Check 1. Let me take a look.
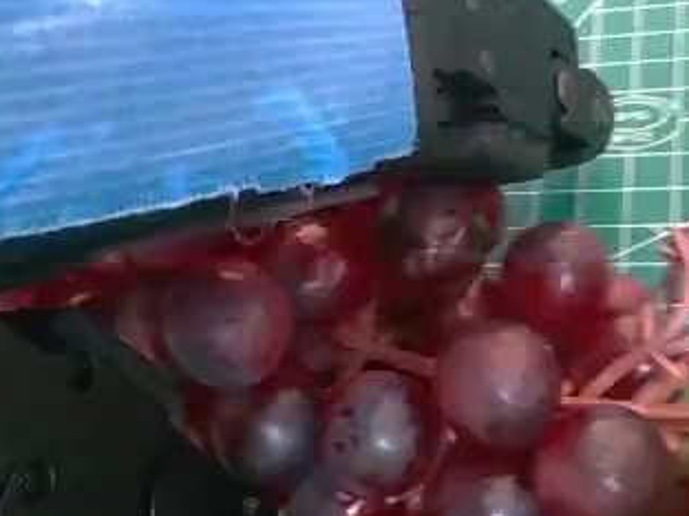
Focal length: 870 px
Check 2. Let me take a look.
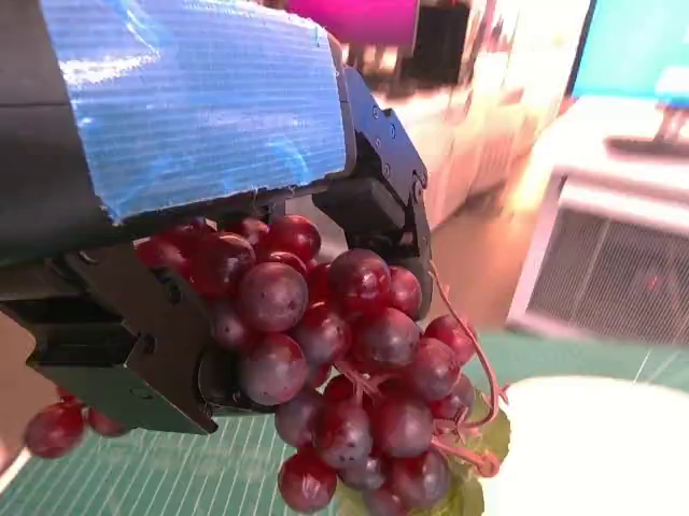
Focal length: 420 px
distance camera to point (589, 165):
106.4 cm.
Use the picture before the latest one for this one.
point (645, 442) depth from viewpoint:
10.3 cm.
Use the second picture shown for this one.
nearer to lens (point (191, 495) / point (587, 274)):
Point (191, 495).
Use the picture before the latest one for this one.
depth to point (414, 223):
12.3 cm.
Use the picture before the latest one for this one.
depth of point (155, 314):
11.0 cm.
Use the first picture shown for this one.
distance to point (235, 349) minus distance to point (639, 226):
-6.6 cm.
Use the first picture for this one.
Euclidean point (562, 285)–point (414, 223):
2.3 cm.
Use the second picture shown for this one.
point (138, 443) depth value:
30.4 cm.
